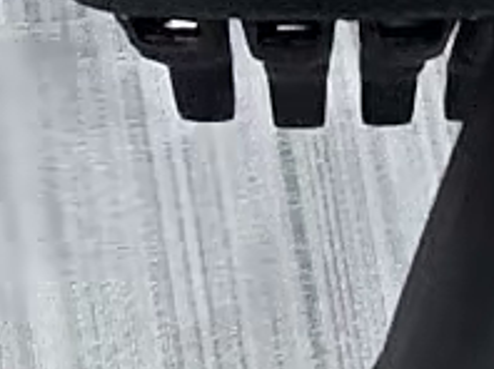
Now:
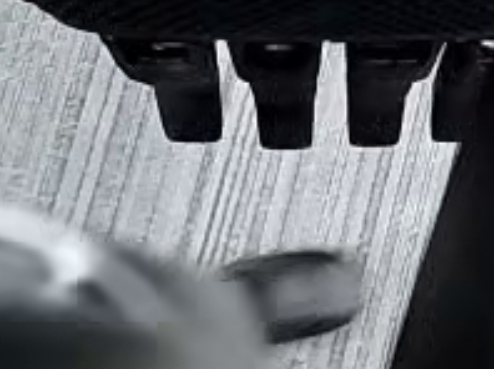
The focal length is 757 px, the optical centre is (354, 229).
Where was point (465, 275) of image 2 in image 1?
on the gripper
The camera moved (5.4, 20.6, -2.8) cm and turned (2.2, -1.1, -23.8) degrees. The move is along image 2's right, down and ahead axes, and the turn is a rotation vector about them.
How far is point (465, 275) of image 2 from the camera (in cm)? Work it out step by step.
Match in image 1: it moves with the camera, so can't triangulate
Estimated depth ≈ 5.8 cm
